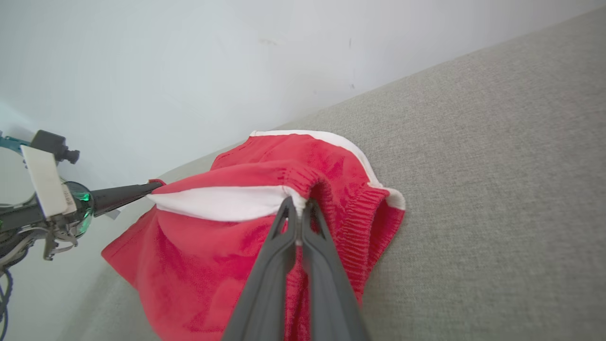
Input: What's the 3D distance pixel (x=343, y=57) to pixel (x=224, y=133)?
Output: 42.7 cm
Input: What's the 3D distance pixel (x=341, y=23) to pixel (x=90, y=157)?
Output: 113.6 cm
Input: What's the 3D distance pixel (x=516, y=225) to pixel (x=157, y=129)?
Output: 90.7 cm
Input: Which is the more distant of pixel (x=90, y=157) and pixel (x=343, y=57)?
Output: Pixel (x=90, y=157)
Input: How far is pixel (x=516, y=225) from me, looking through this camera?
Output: 11.1 cm
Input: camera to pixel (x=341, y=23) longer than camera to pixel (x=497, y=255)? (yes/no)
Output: Yes
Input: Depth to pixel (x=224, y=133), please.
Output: 73.9 cm
